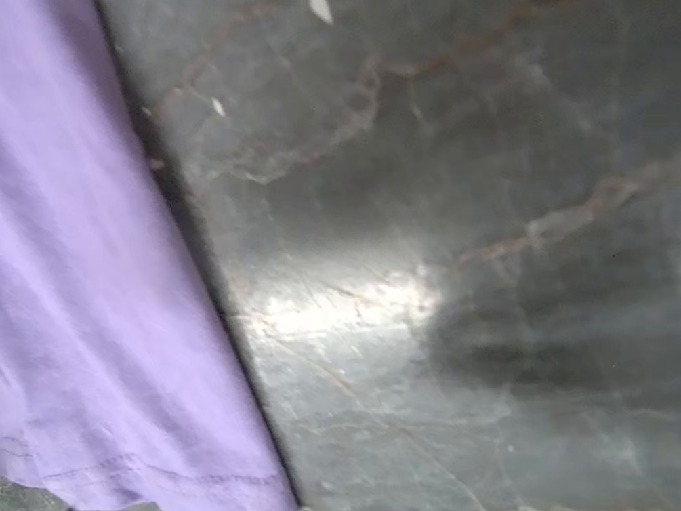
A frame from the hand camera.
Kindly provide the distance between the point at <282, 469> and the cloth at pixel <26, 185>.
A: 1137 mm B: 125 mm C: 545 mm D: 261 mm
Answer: B: 125 mm
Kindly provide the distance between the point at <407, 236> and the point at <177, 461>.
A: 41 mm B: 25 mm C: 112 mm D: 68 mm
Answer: C: 112 mm
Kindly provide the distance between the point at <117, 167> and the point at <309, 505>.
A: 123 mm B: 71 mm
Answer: A: 123 mm
